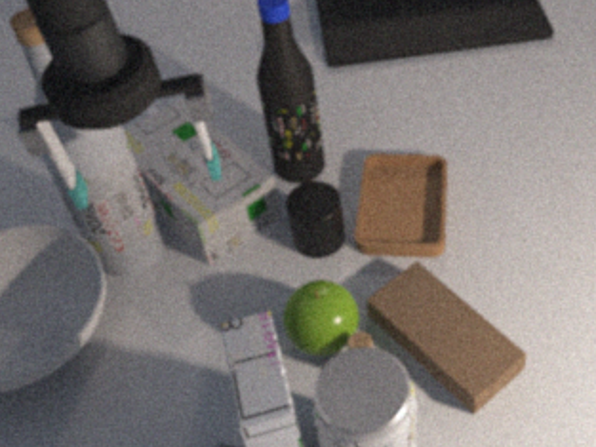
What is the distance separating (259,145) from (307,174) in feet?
0.29

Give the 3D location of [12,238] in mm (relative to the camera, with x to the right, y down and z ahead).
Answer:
(-289, 14, 872)

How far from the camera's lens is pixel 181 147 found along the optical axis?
904mm

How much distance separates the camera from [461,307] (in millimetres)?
772

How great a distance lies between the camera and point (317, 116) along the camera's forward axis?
34.85 inches

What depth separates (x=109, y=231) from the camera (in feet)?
2.71

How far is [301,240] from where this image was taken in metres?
0.85

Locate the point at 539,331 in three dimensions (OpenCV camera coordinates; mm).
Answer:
(233, 105, 777)

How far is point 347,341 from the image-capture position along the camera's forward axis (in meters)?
0.76

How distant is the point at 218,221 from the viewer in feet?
2.77

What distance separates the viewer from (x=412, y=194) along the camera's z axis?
90.3 cm
